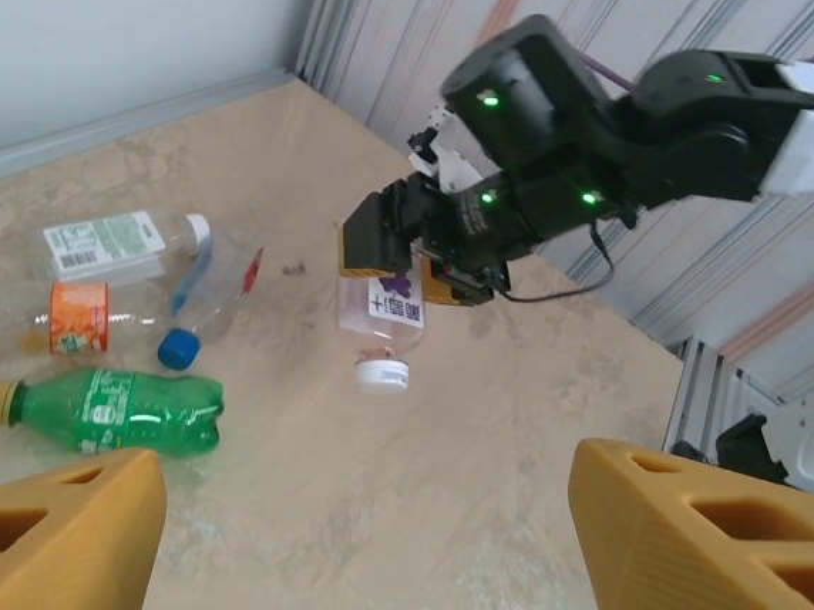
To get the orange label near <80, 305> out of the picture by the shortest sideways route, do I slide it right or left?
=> left
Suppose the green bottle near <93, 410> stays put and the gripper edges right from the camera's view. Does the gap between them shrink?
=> no
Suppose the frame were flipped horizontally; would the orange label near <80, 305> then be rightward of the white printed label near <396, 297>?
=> yes
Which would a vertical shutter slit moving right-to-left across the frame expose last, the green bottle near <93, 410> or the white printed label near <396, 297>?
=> the green bottle
